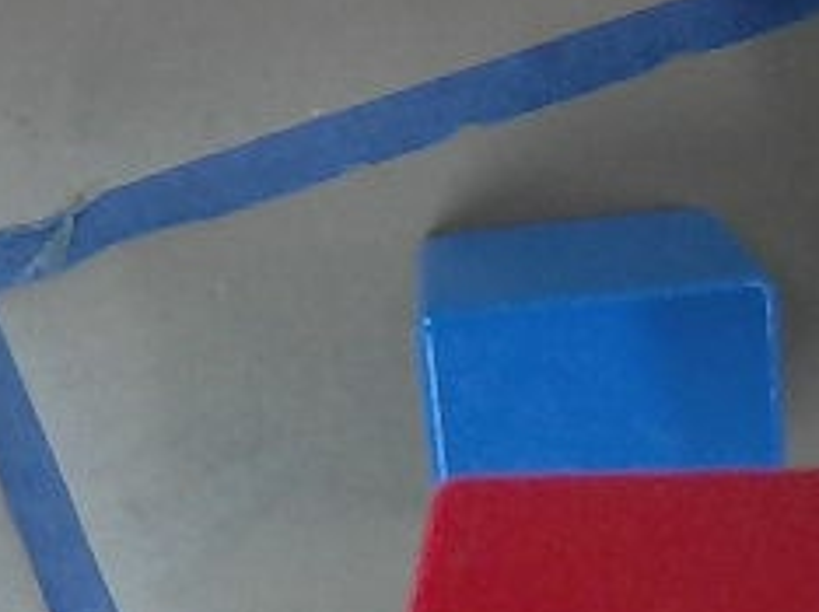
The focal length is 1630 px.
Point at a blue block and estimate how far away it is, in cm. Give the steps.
Pixel: (589, 344)
Edges: (418, 348), (775, 337)
Size in the image = √((775 − 418)² + (348 − 337)²) = 357 px
True size ≈ 4.9 cm
Distance = focal length × true size / size in the image = 1630 × 4.9 / 357 = 22.4 cm
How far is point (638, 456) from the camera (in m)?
0.226
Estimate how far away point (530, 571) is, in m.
0.137
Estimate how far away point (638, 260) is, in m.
0.240
